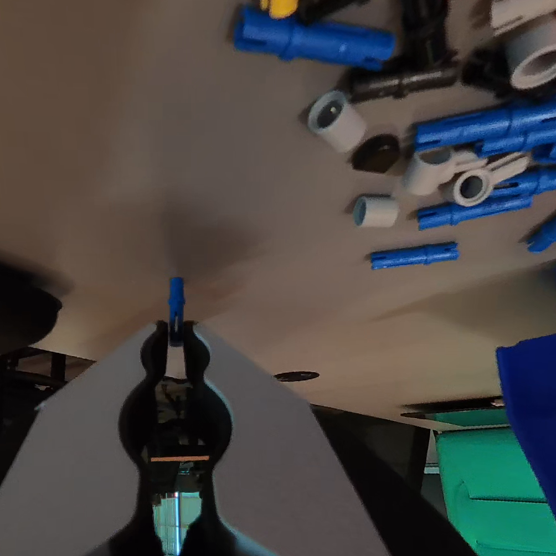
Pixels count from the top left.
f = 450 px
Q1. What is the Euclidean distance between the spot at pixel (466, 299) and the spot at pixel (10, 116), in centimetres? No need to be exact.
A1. 18 cm

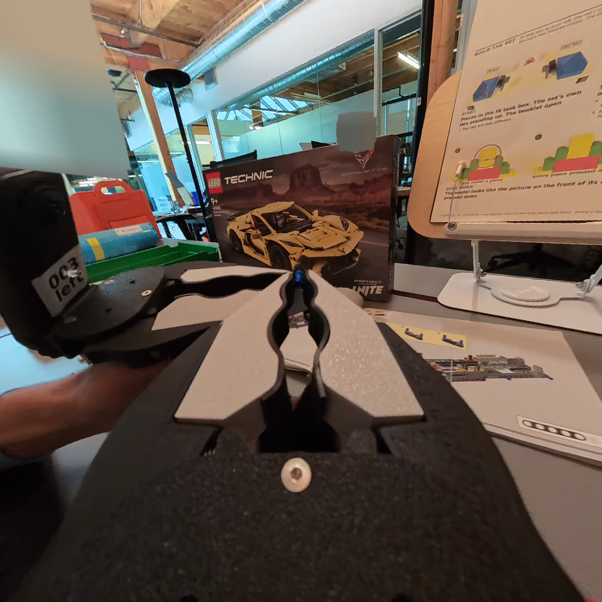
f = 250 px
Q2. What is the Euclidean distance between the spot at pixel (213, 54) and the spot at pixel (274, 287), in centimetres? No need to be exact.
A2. 543 cm

